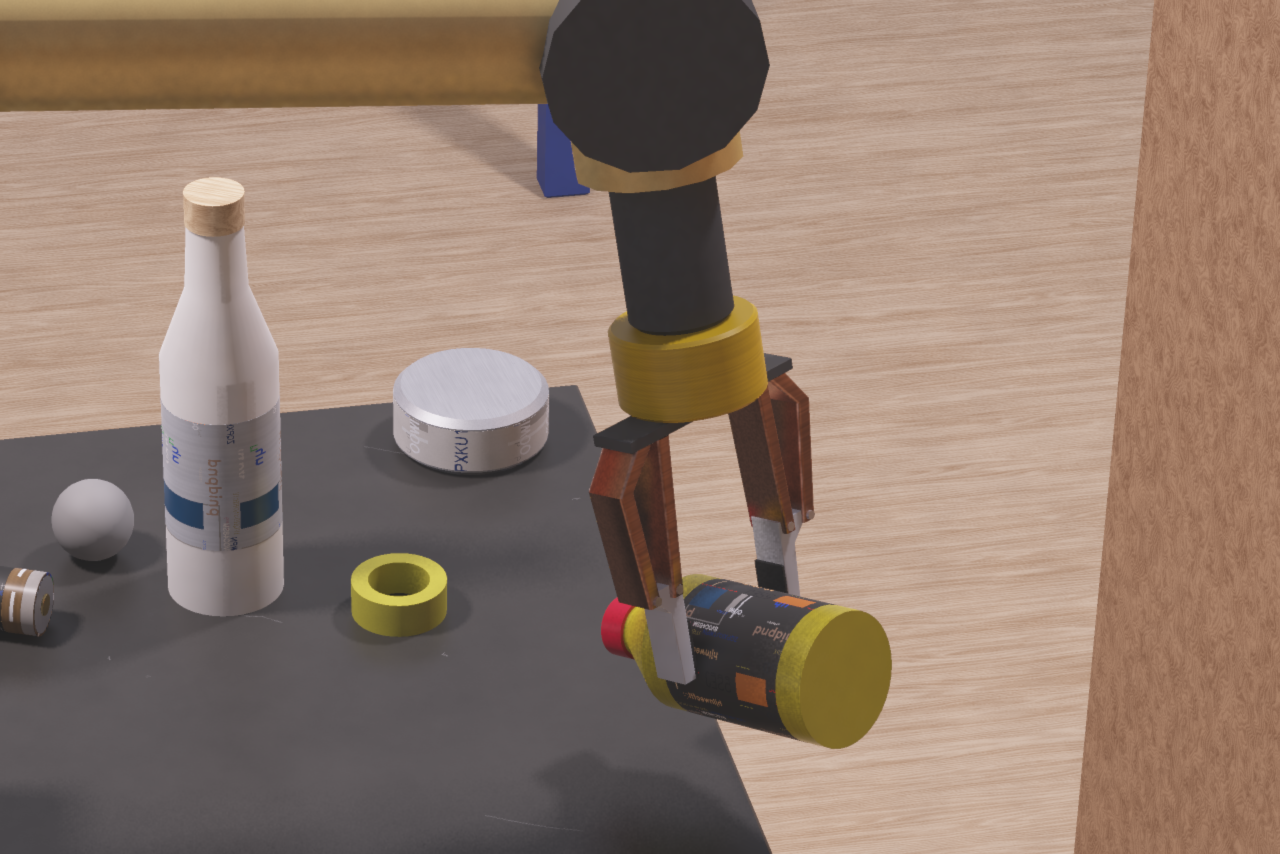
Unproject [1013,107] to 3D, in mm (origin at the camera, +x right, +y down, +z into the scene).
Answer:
(384, -328, 4434)

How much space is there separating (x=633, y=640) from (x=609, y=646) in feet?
0.09

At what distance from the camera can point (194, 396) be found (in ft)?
7.05

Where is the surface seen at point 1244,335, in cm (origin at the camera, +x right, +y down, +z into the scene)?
(32.2, -4.9, 230.1)

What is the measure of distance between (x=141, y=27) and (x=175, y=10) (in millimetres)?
16

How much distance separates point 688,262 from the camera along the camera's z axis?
1.96 meters

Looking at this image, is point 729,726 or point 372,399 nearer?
point 729,726

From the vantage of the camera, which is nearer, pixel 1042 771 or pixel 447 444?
pixel 447 444

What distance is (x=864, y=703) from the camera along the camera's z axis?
2.02m

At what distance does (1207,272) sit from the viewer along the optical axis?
2.35 m

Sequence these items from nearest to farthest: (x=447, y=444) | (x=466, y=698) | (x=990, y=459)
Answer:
(x=466, y=698) < (x=447, y=444) < (x=990, y=459)

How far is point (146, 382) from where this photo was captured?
12.866 ft

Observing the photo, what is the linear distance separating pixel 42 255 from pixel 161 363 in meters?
1.99

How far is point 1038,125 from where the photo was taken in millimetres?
4401

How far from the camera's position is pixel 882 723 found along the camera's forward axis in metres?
3.49

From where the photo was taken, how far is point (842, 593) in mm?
3651

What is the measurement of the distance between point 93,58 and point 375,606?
0.45m
